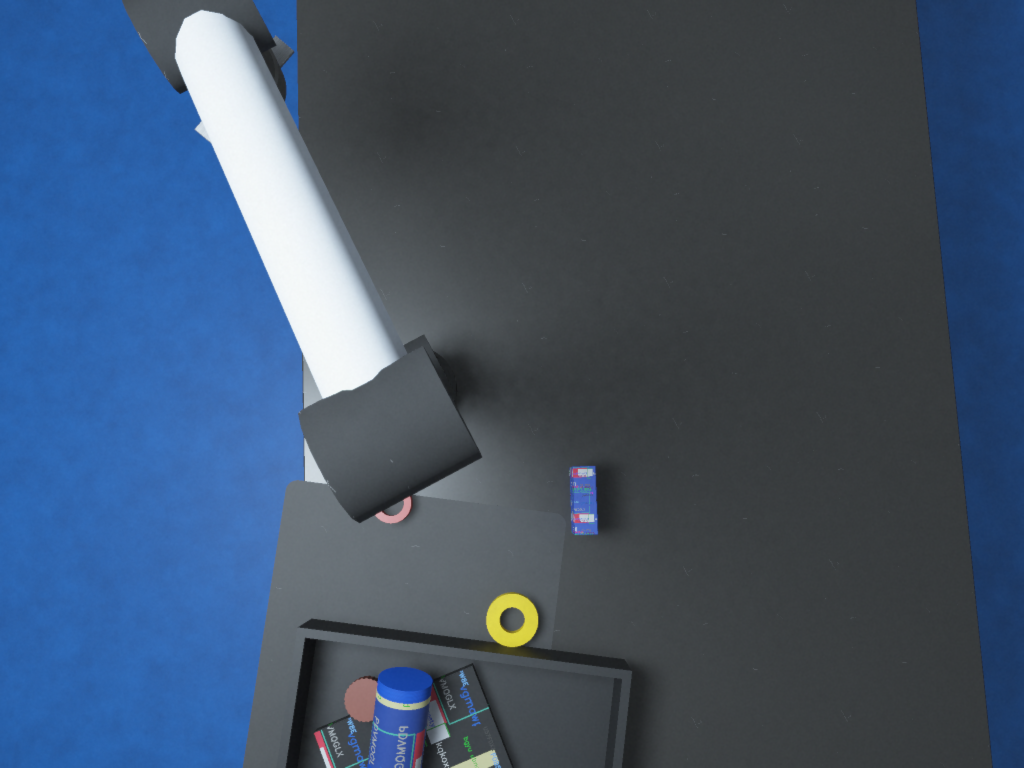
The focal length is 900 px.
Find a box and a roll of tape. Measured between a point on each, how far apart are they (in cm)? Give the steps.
Box: pixel (583, 500), depth ~ 109.7 cm
Roll of tape: pixel (500, 630), depth ~ 112.9 cm
Offset across the image ~ 19.5 cm
Depth offset = 112.9 - 109.7 = 3.2 cm
Straight-line distance = sqrt(offset across the image**2 + depth offset**2) = sqrt(19.5**2 + 3.2**2) = 19.8 cm
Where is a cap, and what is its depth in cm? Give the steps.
Location: (361, 698)
Edge pixels: (357, 719), (362, 677)
Size in pixels = sqrt((362 - 357)**2 + (719 - 677)**2) = 42 px
Physical size ~ 5.1 cm
Depth = focal length * physical size / size in pixels = 900 * 5.1 / 42 = 109.3 cm
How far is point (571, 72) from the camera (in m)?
1.234
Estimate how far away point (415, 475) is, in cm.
55.9
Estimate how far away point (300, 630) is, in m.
1.075
